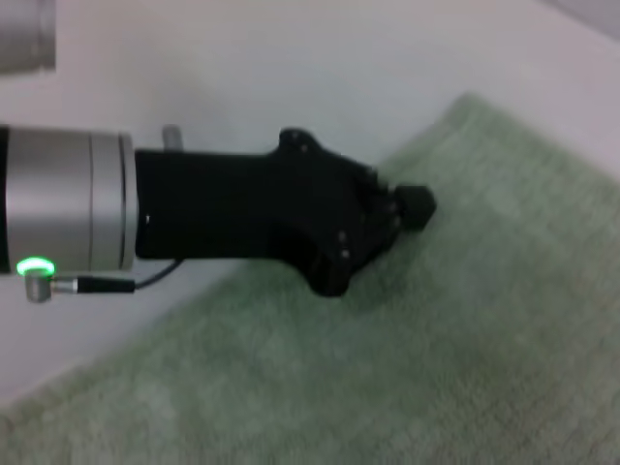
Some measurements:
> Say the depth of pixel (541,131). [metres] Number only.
0.337
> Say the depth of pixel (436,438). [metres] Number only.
0.252
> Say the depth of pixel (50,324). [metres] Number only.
0.310
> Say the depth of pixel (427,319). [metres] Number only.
0.283
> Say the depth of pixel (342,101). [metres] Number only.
0.373
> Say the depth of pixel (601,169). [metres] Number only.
0.317
